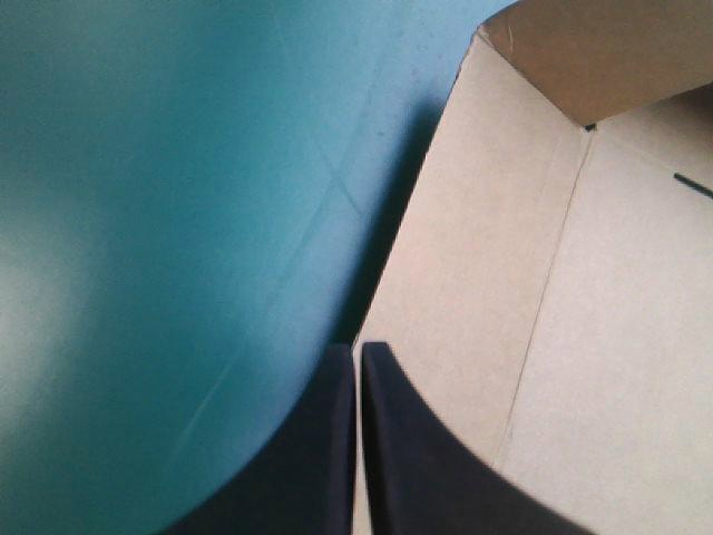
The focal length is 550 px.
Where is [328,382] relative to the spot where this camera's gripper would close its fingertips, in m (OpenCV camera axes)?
(-0.006, -0.006, -0.023)

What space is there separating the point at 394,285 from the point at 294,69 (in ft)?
0.412

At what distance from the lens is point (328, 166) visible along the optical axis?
0.938ft

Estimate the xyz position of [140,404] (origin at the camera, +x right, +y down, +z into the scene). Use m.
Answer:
(-0.093, 0.072, 0.244)

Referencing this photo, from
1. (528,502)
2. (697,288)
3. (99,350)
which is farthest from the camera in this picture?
(697,288)

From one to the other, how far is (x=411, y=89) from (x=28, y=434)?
24.6cm

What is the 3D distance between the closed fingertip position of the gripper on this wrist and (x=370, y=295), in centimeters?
16.2

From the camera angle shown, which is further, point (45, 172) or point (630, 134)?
point (630, 134)

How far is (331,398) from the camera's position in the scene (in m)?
0.092

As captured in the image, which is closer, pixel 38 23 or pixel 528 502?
pixel 528 502

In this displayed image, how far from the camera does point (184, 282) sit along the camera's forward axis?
0.258m

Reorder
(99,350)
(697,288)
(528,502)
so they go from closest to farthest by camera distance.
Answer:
(528,502)
(99,350)
(697,288)

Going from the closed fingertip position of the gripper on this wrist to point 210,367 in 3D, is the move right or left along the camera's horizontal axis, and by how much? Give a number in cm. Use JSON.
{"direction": "left", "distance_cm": 6.7}

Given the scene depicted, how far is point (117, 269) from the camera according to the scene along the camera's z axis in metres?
0.250

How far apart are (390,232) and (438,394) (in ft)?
0.279

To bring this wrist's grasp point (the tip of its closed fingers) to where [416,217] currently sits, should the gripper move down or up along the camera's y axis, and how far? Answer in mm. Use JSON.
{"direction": "up", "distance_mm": 43}

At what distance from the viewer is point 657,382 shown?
12.48 inches

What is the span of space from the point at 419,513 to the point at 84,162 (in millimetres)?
241

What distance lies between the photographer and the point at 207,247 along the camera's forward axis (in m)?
0.263

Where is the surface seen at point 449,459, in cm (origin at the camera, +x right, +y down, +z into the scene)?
(1.3, 2.9, 7.4)

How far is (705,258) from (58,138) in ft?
1.200

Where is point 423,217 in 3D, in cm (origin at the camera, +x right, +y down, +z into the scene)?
(3.6, -1.1, 27.3)

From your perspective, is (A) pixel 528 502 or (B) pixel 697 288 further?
(B) pixel 697 288

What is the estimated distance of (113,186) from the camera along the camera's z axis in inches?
10.04

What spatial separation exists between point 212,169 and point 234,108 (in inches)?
1.34

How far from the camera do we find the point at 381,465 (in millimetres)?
74

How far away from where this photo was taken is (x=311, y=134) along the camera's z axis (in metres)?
0.286
